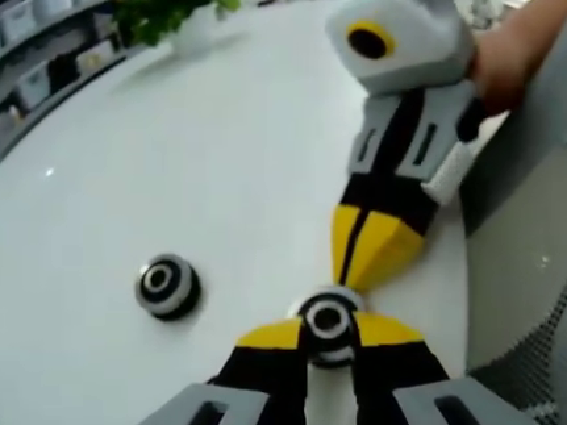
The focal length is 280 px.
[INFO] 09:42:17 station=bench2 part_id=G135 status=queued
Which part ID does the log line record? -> The log line records part ID G135.
Camera distance of the metal wheel @ column 328, row 317 (mm)? Digits only. -> 133
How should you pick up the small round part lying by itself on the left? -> Grip it gently by its sides
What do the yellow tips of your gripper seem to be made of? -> Plastic or rubber
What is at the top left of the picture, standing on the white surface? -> It is a green leafy plant in a white pot.
Say the depth of the spot at column 492, row 142. Measure in mm. Digits only. -> 169
For this image, is the spot at column 303, row 53 less than 200 mm away from the camera? Reply YES or NO. -> NO
